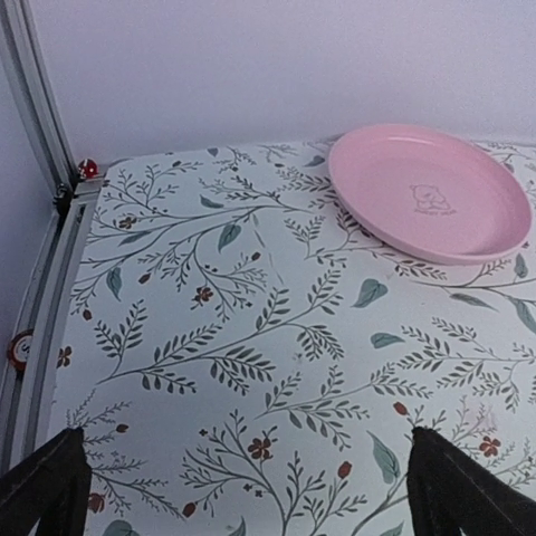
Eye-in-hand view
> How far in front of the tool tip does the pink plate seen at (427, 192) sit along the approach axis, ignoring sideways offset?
262 millimetres
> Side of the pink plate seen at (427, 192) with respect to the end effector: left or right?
right
